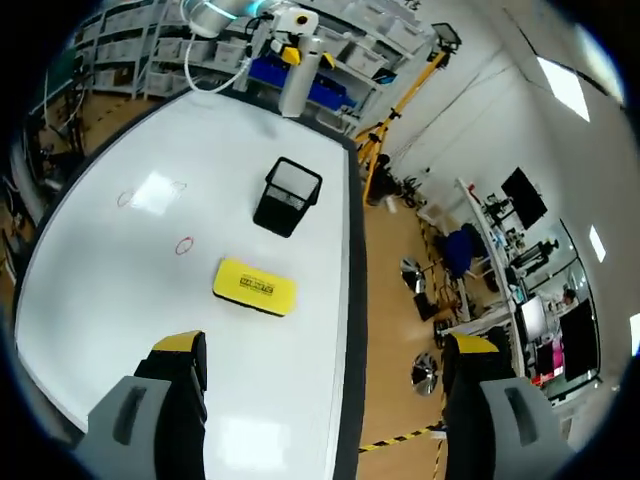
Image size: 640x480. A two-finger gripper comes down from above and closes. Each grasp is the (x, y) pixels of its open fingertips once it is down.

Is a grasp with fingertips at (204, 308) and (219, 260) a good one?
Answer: No

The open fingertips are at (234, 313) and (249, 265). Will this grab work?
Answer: Yes

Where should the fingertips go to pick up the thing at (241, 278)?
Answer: [[246, 263], [263, 321]]

